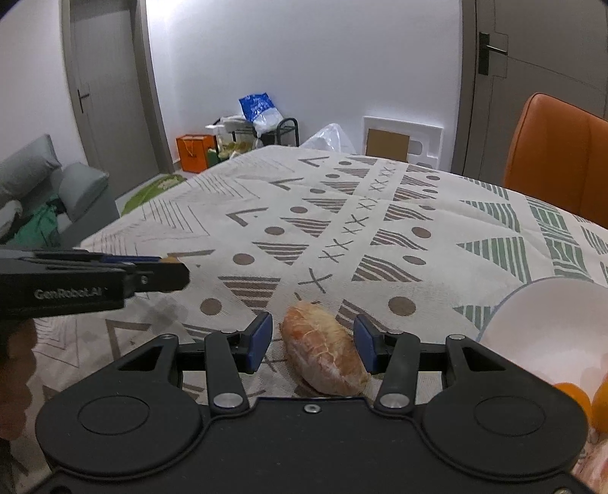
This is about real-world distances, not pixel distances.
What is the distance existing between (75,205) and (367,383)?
1.592 metres

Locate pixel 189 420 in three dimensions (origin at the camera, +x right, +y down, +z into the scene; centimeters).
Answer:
(-2.5, 3.5, 4.6)

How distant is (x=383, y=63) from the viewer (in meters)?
1.271

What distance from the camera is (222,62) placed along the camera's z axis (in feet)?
5.644

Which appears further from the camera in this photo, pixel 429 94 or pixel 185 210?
pixel 429 94

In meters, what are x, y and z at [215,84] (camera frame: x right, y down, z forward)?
(-0.761, -1.311, 1.868)

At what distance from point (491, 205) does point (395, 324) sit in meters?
0.217

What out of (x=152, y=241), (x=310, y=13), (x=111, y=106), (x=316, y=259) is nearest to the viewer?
(x=316, y=259)

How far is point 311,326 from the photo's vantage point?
160 millimetres

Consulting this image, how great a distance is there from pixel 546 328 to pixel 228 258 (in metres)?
0.243

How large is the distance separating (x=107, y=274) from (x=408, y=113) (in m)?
1.613

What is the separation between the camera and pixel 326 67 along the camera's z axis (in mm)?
1436

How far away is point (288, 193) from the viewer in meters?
0.322

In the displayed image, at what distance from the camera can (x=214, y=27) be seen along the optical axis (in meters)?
1.547

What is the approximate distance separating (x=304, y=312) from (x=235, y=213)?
166 millimetres

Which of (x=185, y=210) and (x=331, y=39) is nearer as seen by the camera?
(x=185, y=210)

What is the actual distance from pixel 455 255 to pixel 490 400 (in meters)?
0.189

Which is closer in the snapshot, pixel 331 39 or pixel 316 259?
pixel 316 259

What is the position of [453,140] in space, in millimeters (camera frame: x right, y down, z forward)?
(767, -601, 1321)

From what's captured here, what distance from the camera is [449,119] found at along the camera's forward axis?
1.273 meters

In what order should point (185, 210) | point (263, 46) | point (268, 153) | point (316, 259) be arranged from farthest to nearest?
point (263, 46) > point (268, 153) > point (185, 210) > point (316, 259)

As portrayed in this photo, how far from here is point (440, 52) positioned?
3.526 feet

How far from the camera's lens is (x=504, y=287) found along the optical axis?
18.3cm
